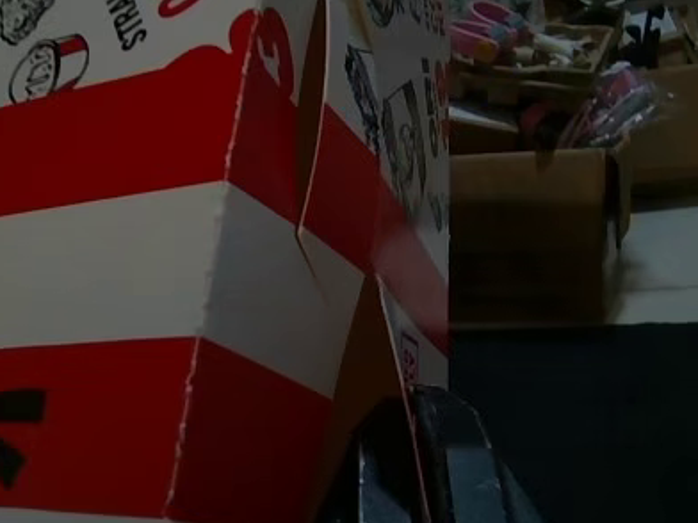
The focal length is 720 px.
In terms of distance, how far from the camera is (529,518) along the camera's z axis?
2.92 inches

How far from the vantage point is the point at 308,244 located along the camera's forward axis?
3.69 inches

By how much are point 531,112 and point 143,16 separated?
1125mm

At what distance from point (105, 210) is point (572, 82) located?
114.7 centimetres

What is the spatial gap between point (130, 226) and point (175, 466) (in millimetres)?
30

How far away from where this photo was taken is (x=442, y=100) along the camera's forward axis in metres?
0.181

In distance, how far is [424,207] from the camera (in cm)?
15.1

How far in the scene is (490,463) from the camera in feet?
0.262

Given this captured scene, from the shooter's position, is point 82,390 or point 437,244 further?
point 437,244

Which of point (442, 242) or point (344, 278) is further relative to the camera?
point (442, 242)

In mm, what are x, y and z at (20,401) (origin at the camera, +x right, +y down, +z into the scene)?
(-38, 16, 82)

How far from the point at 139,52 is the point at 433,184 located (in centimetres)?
8.1

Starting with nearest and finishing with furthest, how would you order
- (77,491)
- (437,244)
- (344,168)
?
(77,491)
(344,168)
(437,244)

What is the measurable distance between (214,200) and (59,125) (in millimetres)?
31

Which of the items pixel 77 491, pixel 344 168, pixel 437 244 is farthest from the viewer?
pixel 437 244

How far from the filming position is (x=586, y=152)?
1117 millimetres

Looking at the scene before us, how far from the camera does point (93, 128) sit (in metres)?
0.094

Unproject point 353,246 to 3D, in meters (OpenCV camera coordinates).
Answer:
(0.001, -0.002, 0.103)

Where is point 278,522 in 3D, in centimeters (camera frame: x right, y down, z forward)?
(-0.8, 2.9, 7.8)

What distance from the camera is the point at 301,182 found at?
0.311 feet

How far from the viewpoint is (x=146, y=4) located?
99 millimetres

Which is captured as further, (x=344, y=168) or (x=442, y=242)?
(x=442, y=242)

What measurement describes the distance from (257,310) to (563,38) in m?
1.245
